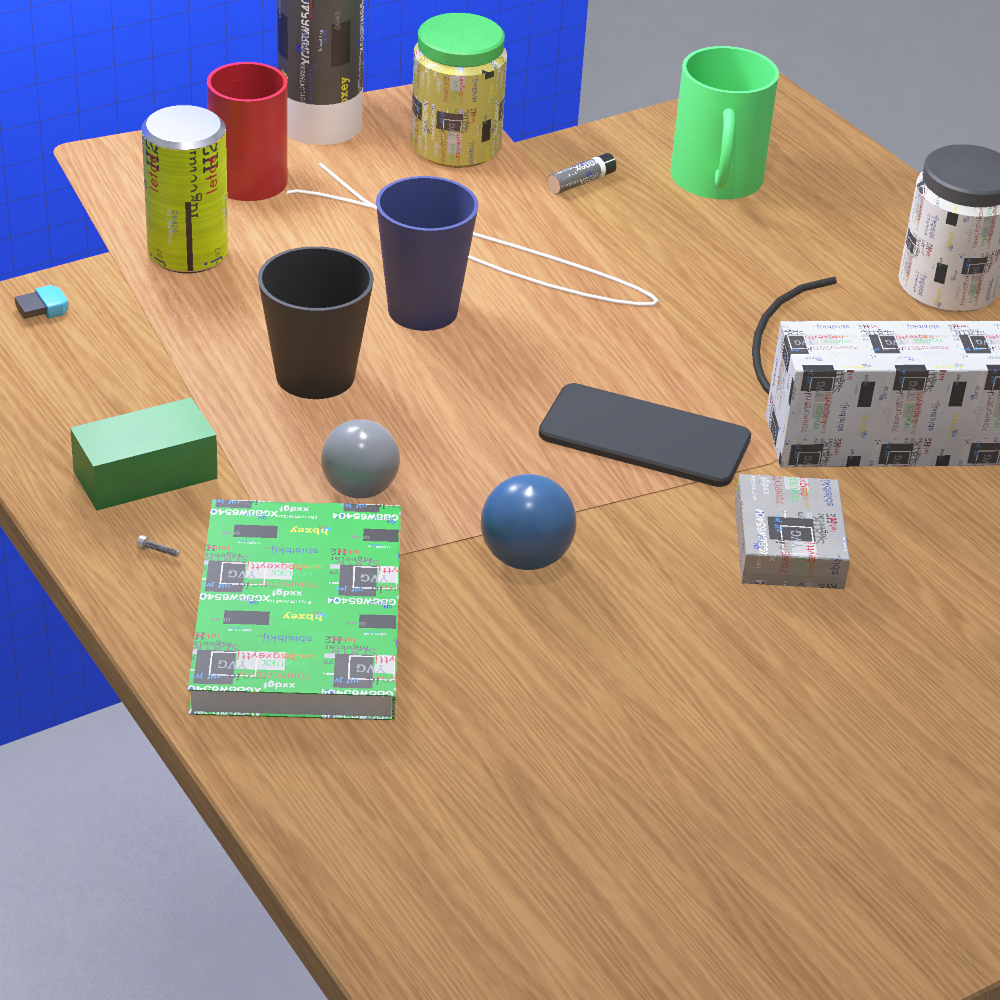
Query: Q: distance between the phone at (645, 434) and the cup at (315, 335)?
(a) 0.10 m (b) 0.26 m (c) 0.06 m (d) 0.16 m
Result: b
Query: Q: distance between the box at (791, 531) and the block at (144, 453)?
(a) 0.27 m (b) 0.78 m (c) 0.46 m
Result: c
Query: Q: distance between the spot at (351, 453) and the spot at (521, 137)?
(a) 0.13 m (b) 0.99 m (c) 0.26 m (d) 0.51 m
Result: b
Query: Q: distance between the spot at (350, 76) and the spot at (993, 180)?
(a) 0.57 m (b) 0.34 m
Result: a
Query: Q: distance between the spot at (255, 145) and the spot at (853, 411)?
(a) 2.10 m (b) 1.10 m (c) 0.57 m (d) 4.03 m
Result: c
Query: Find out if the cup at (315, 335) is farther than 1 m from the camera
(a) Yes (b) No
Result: a
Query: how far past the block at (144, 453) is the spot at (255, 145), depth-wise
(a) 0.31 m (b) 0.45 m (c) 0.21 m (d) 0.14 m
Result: a
